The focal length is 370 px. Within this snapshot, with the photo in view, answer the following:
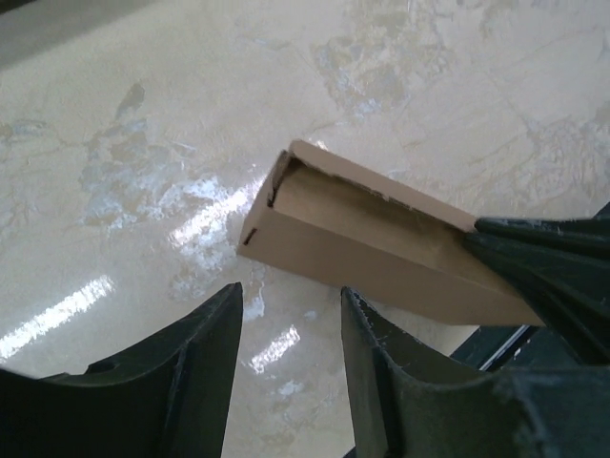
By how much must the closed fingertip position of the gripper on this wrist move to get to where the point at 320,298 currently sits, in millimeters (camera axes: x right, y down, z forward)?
(16, 30, 159)

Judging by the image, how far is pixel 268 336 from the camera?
293 mm

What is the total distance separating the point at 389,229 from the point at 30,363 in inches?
10.07

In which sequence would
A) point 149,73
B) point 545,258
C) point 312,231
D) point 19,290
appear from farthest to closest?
point 149,73, point 19,290, point 312,231, point 545,258

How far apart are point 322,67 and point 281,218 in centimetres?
20.9

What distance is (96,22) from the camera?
0.939 ft

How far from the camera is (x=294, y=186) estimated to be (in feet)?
0.57

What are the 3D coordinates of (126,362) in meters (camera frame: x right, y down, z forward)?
(-0.037, 0.026, 0.075)

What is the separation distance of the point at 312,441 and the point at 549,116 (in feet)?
1.30

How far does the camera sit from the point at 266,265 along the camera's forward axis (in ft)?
0.98

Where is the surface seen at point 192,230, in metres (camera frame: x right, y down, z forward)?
(-0.092, -0.001, 0.287)

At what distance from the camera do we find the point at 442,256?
0.19 meters

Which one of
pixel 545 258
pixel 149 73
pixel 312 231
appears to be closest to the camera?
pixel 545 258

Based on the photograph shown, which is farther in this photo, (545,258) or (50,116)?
(50,116)

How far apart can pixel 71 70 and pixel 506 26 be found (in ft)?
1.37

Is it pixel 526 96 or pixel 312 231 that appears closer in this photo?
pixel 312 231

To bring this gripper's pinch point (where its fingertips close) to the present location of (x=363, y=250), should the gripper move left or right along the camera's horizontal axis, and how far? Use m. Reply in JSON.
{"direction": "right", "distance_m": 0.035}

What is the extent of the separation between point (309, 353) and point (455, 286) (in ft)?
0.46

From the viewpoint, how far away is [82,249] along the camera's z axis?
0.874ft

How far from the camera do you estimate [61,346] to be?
256mm

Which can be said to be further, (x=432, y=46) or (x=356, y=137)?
(x=432, y=46)

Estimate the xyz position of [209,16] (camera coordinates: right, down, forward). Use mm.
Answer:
(-86, -181, 310)

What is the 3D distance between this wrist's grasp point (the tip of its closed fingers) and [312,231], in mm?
46

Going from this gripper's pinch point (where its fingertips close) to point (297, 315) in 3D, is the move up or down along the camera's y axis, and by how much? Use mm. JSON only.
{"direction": "down", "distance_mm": 43}

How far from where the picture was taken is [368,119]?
0.34 meters

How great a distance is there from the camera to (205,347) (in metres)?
0.09

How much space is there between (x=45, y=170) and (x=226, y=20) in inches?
7.36
